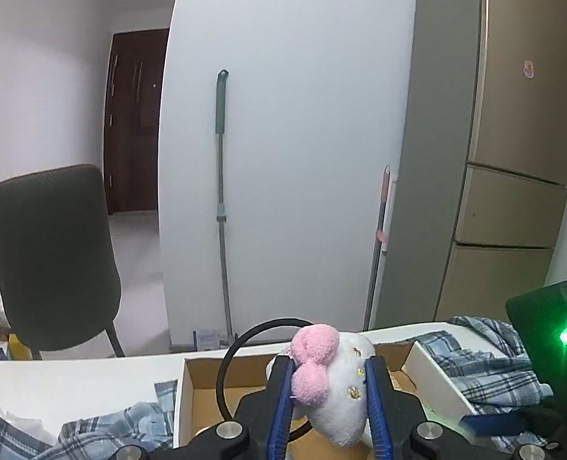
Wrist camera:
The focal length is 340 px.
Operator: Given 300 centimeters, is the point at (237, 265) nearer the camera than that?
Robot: yes
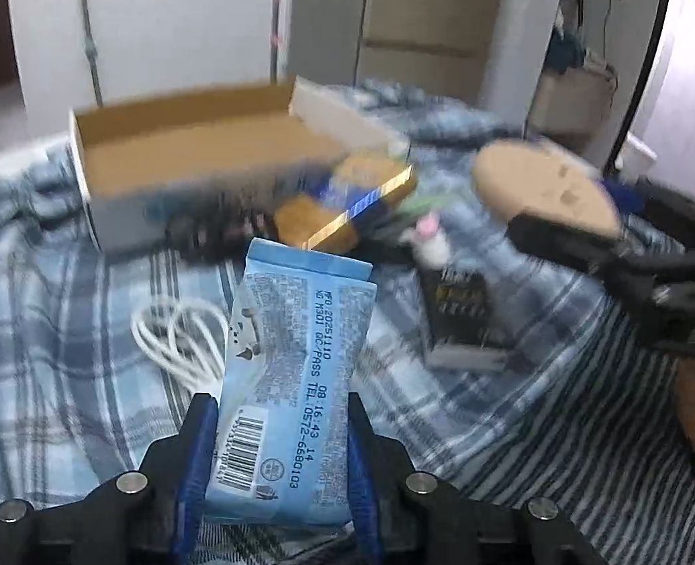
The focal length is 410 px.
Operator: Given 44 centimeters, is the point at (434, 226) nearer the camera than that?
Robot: yes
